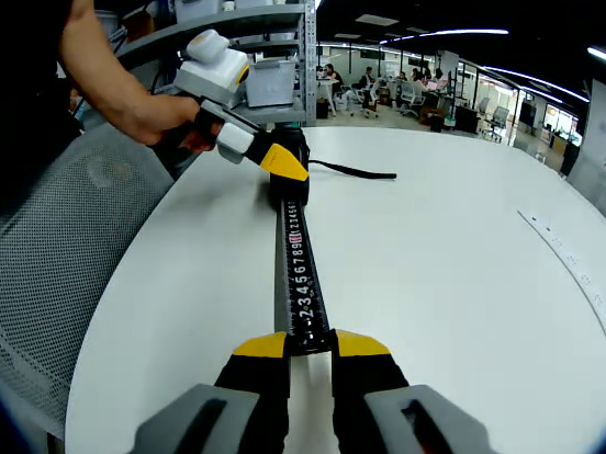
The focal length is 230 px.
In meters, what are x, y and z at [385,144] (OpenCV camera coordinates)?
(0.186, -0.187, 0.477)

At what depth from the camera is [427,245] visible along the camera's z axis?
8.53 inches

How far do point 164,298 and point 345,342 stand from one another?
0.166 metres

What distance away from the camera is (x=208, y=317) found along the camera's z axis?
16.3 cm

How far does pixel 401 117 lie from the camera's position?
4194mm

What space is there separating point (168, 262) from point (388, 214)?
0.252 meters

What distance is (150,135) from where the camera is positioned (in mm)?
206

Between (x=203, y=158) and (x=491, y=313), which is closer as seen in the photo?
(x=491, y=313)

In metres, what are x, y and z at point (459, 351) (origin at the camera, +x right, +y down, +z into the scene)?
(0.114, 0.093, 0.124)

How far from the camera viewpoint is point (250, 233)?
0.244 m

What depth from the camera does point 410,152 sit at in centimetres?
43.6

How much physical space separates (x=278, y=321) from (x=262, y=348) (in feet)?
0.251

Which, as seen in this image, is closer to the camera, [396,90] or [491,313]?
[491,313]

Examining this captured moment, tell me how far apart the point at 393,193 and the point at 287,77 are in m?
1.058

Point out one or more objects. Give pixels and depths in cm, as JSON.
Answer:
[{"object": "blade", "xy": [294, 263], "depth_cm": 16.1}]

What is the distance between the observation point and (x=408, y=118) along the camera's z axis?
13.509 feet

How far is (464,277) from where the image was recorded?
0.581 ft

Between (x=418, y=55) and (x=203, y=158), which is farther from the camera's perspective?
(x=418, y=55)
